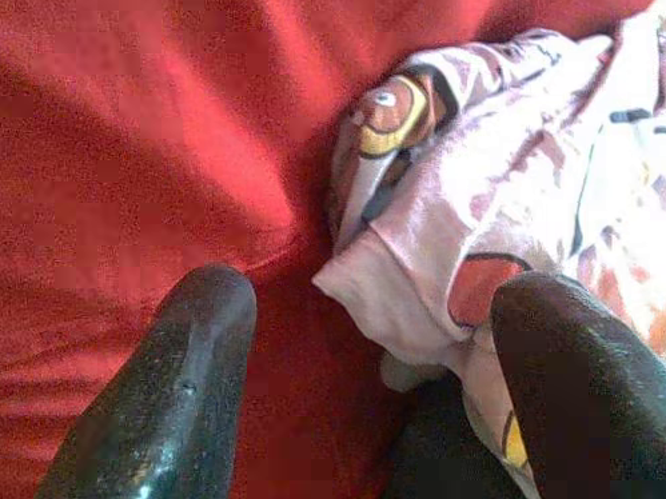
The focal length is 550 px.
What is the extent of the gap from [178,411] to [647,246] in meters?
0.386

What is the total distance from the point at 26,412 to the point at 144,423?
275 millimetres

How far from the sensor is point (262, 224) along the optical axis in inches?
11.74

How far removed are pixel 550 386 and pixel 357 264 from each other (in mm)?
255

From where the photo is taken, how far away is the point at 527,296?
0.305ft

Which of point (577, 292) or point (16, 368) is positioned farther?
point (16, 368)

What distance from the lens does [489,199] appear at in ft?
1.093

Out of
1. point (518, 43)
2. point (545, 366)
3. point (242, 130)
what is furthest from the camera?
point (518, 43)

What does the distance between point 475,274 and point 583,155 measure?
0.374 feet

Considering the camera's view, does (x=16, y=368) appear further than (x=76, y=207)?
Yes

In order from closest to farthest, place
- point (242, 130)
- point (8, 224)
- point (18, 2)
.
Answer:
point (18, 2) → point (8, 224) → point (242, 130)

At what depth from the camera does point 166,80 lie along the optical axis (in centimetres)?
18.9

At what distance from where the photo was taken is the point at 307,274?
36.1cm

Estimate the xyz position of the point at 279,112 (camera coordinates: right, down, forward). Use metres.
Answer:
(-0.026, -0.065, 0.259)

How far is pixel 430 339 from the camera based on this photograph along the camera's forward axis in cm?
36.6

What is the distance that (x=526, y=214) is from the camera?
336 millimetres

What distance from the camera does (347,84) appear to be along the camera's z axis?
11.63 inches

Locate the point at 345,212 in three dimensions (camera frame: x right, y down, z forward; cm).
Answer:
(0.7, -2.3, 34.0)

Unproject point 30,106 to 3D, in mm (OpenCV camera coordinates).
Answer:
(-92, -44, 164)

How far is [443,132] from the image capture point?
0.355m

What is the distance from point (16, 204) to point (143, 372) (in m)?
0.156

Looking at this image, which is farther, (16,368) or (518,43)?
(518,43)

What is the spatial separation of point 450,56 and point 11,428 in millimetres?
346
